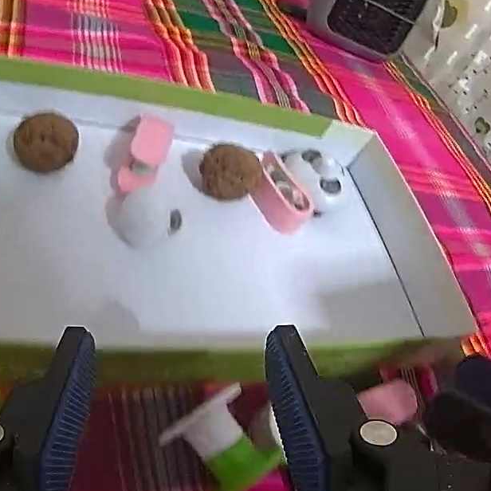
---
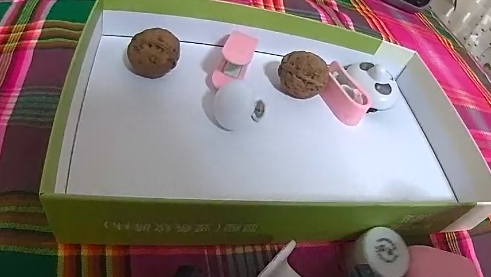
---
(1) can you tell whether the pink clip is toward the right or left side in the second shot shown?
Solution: right
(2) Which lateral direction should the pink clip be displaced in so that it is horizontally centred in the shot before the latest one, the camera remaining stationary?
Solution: right
